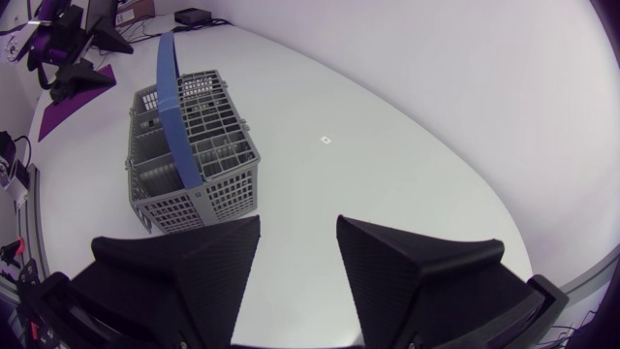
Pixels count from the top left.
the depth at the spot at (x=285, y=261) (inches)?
I'd estimate 10.9 inches.
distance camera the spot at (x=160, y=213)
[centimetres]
It's 20.0 centimetres away.
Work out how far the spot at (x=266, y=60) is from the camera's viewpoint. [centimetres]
It's 61.6 centimetres away.
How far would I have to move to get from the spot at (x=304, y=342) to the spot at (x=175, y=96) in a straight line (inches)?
Straight line: 11.8 inches.
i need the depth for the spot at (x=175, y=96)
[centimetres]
It's 13.8 centimetres away.
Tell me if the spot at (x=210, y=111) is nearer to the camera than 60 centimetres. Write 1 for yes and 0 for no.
1
